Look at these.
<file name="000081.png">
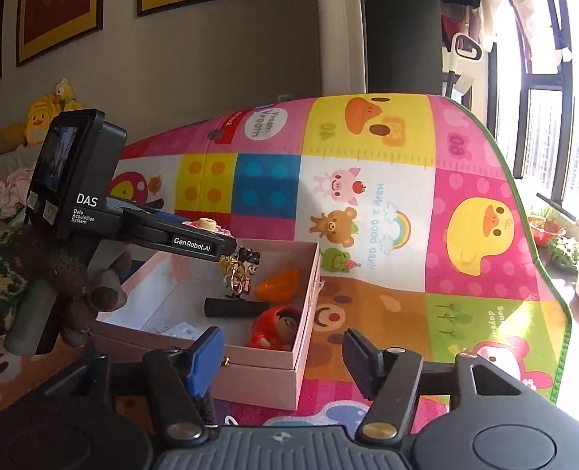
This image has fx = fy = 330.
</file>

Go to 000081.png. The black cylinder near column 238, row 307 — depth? The depth is 373 millimetres.
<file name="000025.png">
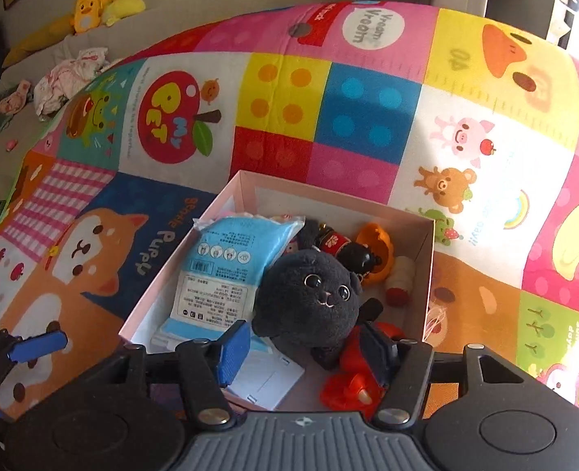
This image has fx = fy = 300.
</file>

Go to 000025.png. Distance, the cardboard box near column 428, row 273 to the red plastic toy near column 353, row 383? About 102 millimetres apart.
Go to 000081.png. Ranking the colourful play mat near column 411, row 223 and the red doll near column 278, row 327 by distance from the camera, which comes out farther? The more distant is the colourful play mat.
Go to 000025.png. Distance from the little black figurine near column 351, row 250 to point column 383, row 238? Around 31 millimetres.
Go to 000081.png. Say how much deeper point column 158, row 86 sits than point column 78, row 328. Point column 158, row 86 is 1064 millimetres farther back.
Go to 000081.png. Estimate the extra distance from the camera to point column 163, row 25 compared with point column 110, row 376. 1080 millimetres more distance.
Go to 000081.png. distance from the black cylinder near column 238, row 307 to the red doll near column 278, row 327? Best guess: 100 millimetres.
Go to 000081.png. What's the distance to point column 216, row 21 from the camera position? Around 1139 millimetres.
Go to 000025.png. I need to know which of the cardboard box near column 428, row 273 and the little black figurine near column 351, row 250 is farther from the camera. My answer is the little black figurine.
